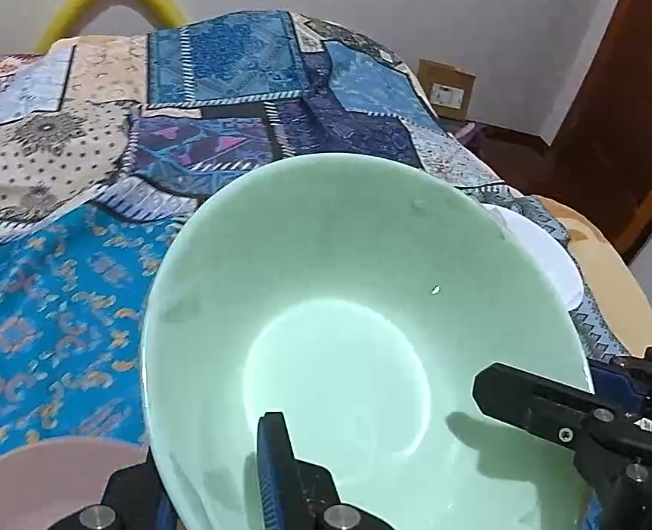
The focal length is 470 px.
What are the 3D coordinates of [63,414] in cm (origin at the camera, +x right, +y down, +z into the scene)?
(-15.8, 9.1, 24.0)

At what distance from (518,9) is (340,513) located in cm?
222.1

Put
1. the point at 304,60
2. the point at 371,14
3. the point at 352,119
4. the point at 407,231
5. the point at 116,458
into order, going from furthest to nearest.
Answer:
1. the point at 371,14
2. the point at 304,60
3. the point at 352,119
4. the point at 116,458
5. the point at 407,231

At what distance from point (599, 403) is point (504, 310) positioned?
0.175ft

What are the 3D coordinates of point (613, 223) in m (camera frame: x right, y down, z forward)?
(1.415, -0.230, 1.946)

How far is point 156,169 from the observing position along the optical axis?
1.378ft

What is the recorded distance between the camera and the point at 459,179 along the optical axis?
622mm

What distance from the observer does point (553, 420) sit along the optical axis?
0.410 ft

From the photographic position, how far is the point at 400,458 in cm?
15.1

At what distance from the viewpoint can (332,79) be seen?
717 mm

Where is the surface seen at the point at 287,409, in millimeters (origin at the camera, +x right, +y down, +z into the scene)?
(-11, 45, 141)

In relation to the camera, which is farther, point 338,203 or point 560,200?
point 560,200

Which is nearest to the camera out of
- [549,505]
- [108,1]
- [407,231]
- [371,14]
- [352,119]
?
[549,505]

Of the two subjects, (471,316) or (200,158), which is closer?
(471,316)

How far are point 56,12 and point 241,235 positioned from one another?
1.52 metres

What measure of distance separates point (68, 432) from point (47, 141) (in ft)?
1.30

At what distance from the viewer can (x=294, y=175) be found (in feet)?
0.46

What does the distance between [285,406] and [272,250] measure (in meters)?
0.05

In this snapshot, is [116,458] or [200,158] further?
[200,158]

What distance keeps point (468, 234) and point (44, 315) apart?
28.1 centimetres

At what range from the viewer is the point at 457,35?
1759 mm

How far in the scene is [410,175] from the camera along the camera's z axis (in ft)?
0.52

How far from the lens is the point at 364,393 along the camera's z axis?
0.516 ft
